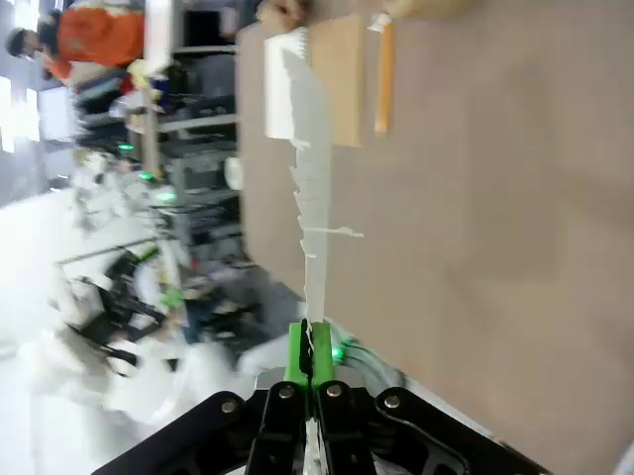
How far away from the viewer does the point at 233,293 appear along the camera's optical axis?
11.739ft

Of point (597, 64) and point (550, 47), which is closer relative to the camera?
point (597, 64)

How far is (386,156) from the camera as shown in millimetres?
479

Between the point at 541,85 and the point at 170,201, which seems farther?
the point at 170,201

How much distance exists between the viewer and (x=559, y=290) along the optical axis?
0.314 meters

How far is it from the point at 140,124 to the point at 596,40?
2446mm

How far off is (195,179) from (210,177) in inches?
4.58

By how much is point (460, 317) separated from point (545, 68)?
0.312m

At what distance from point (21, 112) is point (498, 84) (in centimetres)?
554.6

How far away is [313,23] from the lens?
52.4 cm

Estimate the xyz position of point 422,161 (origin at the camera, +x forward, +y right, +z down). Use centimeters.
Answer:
(43.1, 13.0, -10.4)

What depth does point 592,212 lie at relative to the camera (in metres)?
0.268

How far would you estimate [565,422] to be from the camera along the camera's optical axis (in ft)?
1.046

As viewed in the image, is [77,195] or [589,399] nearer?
[589,399]

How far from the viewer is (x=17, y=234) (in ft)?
9.754

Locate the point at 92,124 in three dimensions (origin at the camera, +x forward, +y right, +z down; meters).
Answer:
(2.954, -2.247, -1.202)

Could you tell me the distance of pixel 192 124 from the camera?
2.118m
